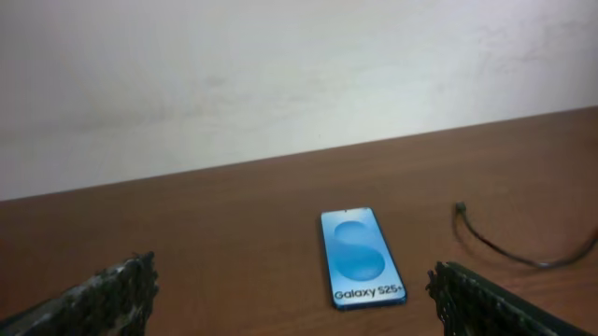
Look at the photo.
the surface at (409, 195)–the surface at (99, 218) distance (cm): 50.6
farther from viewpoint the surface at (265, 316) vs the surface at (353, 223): surface at (353, 223)
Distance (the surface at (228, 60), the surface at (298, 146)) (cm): 21.7
